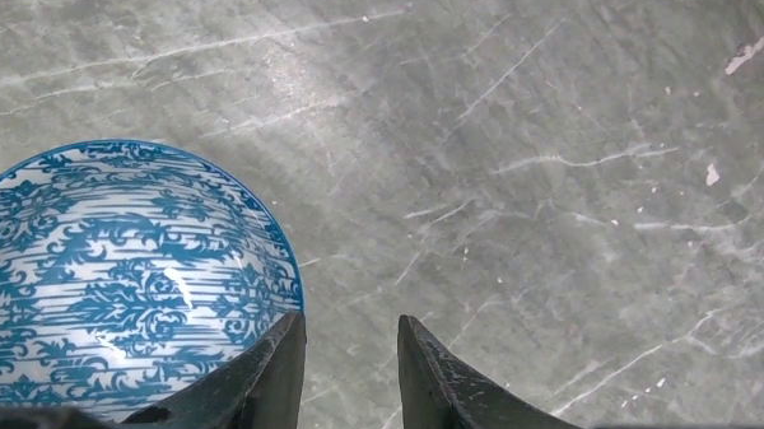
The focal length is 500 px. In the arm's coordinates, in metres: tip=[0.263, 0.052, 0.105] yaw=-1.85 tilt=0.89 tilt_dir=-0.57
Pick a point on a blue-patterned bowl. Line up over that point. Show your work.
Blue-patterned bowl: at (117, 266)
Where the gripper would land: (359, 325)
Error right in the image ≈ -0.074 m
Error up in the image ≈ 0.016 m
Image right, in the arm's axes = (cos(yaw), sin(yaw)) = (cos(-1.85), sin(-1.85)) = (-0.276, -0.961)
Image up, in the arm's axes = (-sin(yaw), cos(yaw)) = (0.961, -0.276)
Move = error right * image right + error up * image up = -0.074 * (-0.276, -0.961) + 0.016 * (0.961, -0.276) = (0.036, 0.067) m
Target = tip + move = (0.263, 0.052) + (0.036, 0.067) = (0.299, 0.119) m
Length of the move = sqrt(0.036^2 + 0.067^2) = 0.076 m
Lined up before moving (within 0.02 m)? 0.076 >= 0.02, so no
